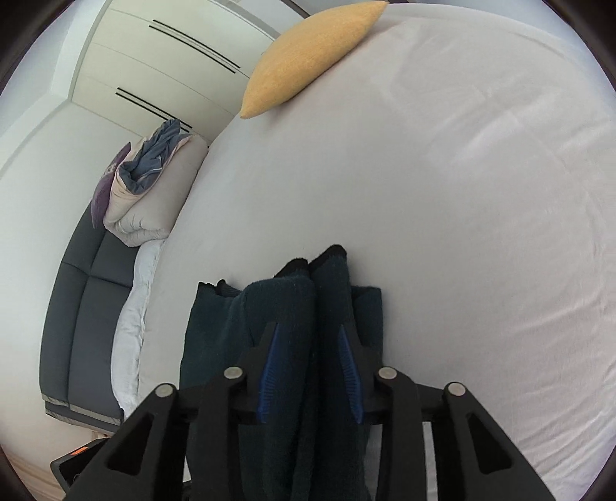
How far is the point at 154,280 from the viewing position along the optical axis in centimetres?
90.6

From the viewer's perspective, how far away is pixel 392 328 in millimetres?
129

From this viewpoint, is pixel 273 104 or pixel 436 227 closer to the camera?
pixel 436 227

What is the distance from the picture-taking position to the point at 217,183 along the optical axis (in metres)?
0.597

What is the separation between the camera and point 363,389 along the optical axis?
0.071 m

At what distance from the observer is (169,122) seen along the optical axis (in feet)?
3.353

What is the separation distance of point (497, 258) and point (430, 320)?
2.00 inches

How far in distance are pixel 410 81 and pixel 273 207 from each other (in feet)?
0.764

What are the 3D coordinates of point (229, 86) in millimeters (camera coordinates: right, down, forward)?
(-695, -1567, 1524)

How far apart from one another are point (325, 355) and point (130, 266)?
5.393 feet

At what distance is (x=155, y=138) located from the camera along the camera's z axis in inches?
37.06

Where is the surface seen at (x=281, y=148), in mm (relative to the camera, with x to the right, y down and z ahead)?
(-47, -197, 356)

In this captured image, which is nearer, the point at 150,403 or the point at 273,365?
the point at 150,403

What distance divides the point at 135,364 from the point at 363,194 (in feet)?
3.693

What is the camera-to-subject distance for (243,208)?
0.366 m

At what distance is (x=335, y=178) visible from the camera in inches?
8.74

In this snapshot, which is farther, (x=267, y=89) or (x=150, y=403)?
(x=267, y=89)
